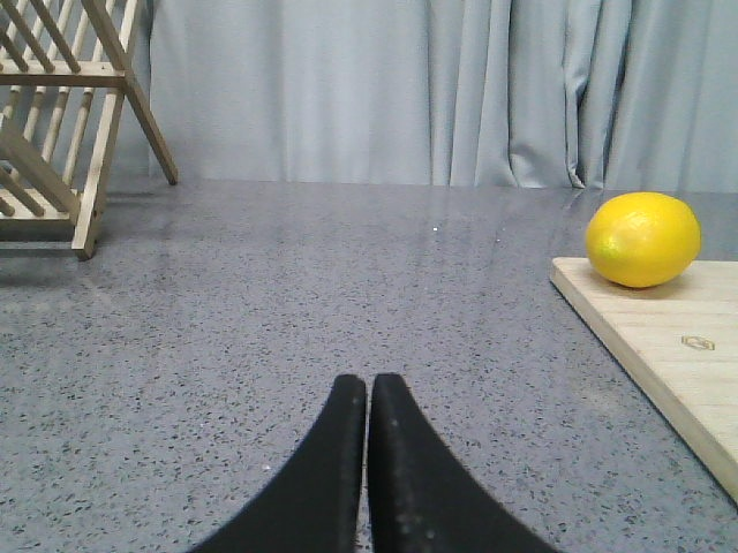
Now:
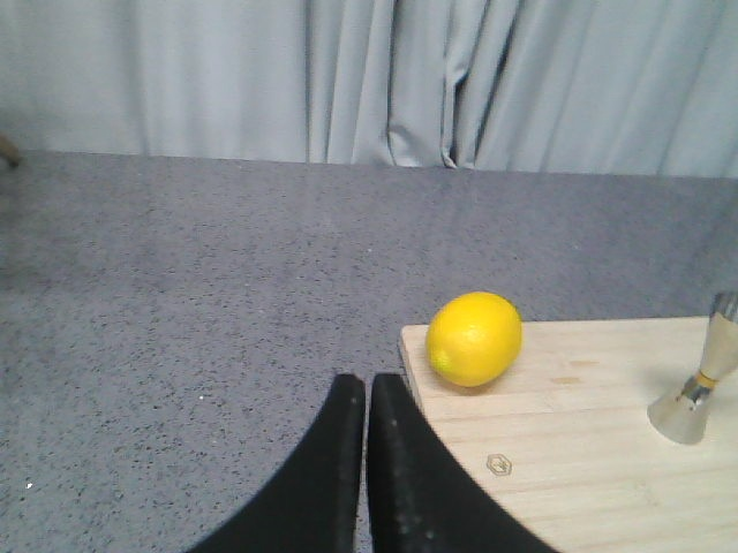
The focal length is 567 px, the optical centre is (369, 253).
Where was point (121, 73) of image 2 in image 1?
[269, 102]
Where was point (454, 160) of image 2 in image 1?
[582, 180]
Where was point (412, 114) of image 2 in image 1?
[533, 131]
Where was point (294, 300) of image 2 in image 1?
[431, 252]
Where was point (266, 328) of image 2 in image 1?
[406, 266]
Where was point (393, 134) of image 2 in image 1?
[515, 156]
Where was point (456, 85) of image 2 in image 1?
[577, 93]
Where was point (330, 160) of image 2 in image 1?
[453, 183]
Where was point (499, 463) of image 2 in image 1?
[698, 342]
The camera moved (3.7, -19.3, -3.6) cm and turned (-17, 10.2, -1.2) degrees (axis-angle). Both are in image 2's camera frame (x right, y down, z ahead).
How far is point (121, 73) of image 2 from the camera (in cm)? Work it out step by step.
Same point in image 1: (269, 102)
Lens distortion: small
Without the rotation = (269, 102) rotated by (17, -10.2, 1.2) degrees = (143, -119)
Parallax in y = -119 - 73 = -192 px
Pixels from centre = -119 - 253 = -372 px
Depth = (focal length * move down - pixels from centre * move ahead) / parallax = (567 * (-19.3) - (-372) * (-3.6)) / (-192) = (-10943.1 - 1339.2) / (-192) = -12282.3 / (-192) = 64.0 cm
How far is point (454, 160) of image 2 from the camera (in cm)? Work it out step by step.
Same point in image 1: (582, 180)
Lens distortion: small
Without the rotation = (582, 180) rotated by (17, -10.2, 1.2) degrees = (488, 9)
Parallax in y = 9 - 160 = -151 px
Pixels from centre = 9 - 253 = -244 px
Depth = (focal length * move down - pixels from centre * move ahead) / parallax = (567 * (-19.3) - (-244) * (-3.6)) / (-151) = (-10943.1 - 878.4) / (-151) = -11821.5 / (-151) = 78.3 cm
